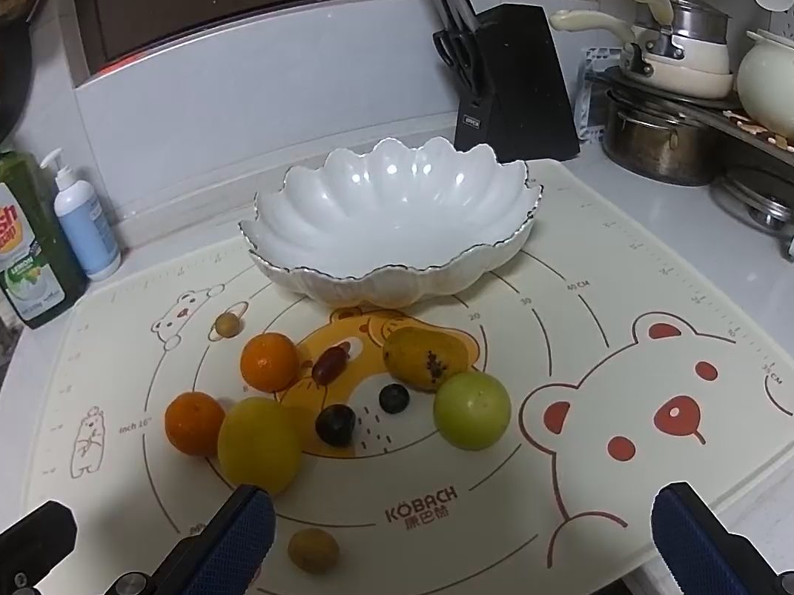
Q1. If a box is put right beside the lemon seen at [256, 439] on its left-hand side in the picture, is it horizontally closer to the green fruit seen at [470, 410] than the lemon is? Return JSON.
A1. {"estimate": "no"}

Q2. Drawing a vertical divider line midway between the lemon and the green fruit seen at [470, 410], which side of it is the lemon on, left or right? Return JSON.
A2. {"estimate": "left"}

